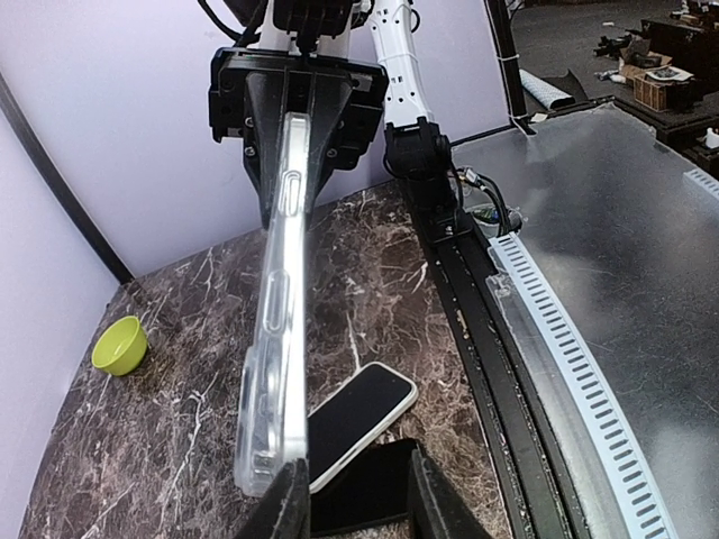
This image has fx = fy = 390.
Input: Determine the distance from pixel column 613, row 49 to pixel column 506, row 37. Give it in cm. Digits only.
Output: 376.6
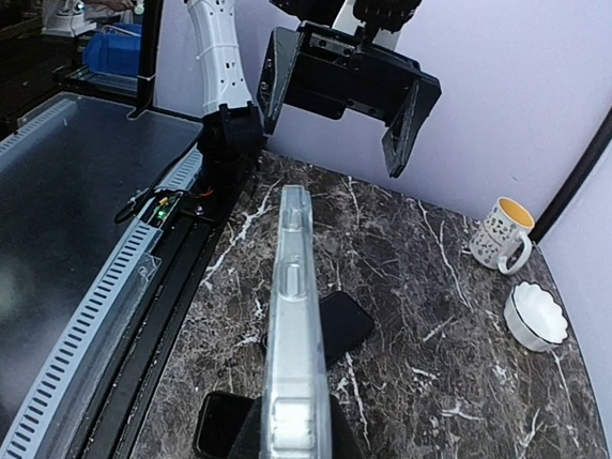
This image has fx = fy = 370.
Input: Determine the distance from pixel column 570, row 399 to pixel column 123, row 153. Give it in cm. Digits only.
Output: 90.2
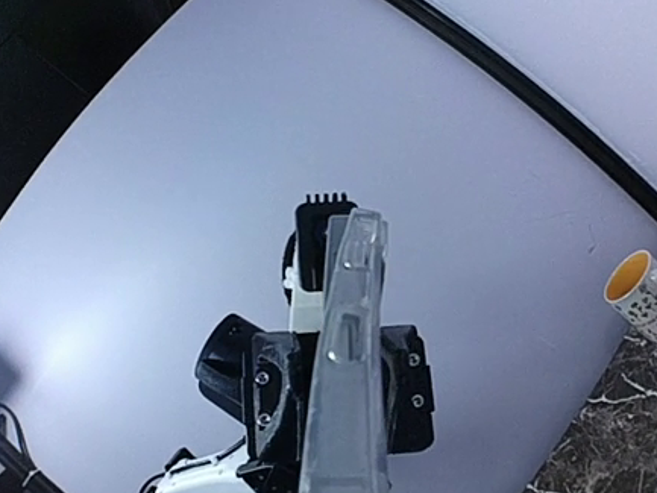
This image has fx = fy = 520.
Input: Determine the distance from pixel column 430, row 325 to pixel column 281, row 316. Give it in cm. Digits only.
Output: 22.4
